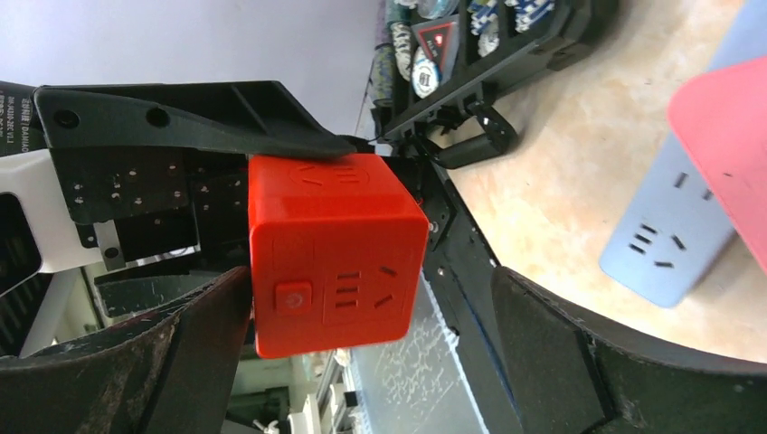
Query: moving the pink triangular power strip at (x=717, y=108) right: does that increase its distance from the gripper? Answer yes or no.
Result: Yes
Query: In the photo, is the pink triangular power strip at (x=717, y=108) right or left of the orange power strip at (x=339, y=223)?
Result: Right
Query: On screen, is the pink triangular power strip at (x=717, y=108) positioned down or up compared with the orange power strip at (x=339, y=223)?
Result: Up
